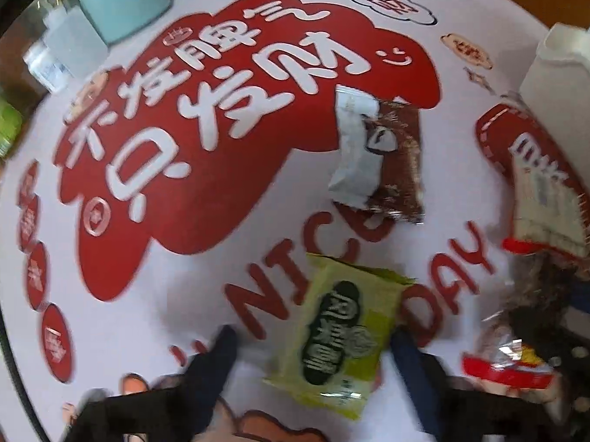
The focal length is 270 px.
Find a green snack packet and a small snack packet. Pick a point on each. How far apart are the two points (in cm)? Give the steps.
Green snack packet: pixel (328, 367), depth: about 10.5 cm
Small snack packet: pixel (377, 175), depth: about 12.1 cm
Gap across the image: about 8.9 cm
Depth gap = 12.1 - 10.5 = 1.6 cm
Distance = sqrt(gap across the image^2 + depth gap^2) = sqrt(8.9^2 + 1.6^2) = 9.0 cm
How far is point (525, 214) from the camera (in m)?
0.120
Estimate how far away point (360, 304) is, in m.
0.109
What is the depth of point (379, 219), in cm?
13.4
